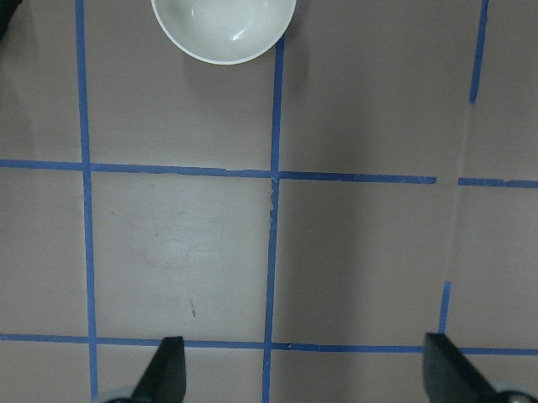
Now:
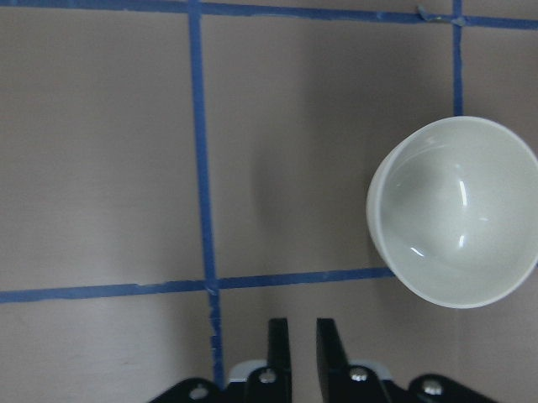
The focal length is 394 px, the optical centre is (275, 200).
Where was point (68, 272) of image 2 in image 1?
[180, 155]
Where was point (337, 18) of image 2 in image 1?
out of view
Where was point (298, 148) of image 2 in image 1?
[345, 79]
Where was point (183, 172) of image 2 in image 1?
[262, 91]
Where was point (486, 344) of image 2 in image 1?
[477, 245]
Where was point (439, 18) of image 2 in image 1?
out of view
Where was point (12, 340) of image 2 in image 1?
[142, 197]
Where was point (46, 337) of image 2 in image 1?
[163, 198]
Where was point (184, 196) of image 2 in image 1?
[261, 109]
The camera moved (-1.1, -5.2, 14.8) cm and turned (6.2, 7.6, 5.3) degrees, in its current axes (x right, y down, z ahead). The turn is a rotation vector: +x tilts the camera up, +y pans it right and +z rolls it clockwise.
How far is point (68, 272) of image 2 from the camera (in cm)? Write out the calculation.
In image 1: (180, 155)
Lens distortion: small
Without the rotation = (180, 155) rotated by (-6.2, -7.6, -5.3) degrees = (121, 209)
Shift in y = 209 - 272 = -63 px
Pixels from centre = 209 - 200 = 9 px
Depth = (focal length * move down - pixels from centre * move ahead) / shift = (394 * (-5.2) - 9 * 14.8) / (-63) = (-2048.8 - 133.2) / (-63) = -2182 / (-63) = 34.6 cm
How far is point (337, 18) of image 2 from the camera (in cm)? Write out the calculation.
In image 1: out of view, so can't triangulate
Depth ≈ 35.0 cm
